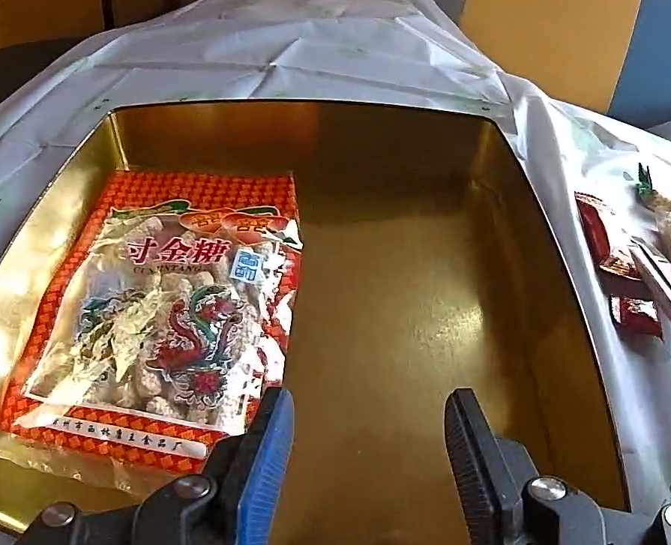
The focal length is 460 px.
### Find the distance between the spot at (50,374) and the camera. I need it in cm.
19.2 cm.

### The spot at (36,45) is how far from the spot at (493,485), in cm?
They're about 79.8 cm apart.

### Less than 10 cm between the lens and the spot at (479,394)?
no

